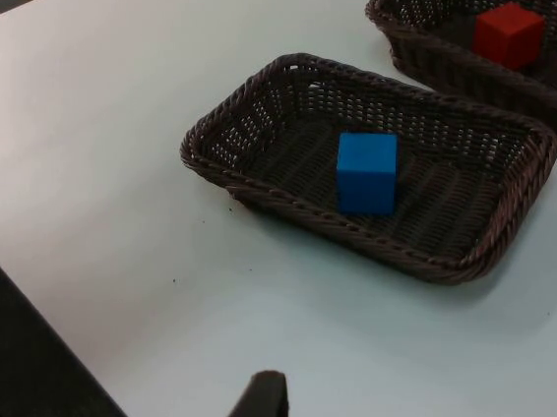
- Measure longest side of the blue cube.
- Maybe 6.9 centimeters.
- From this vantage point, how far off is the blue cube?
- Looks like 49.0 centimeters.
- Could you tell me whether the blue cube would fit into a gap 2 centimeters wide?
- No
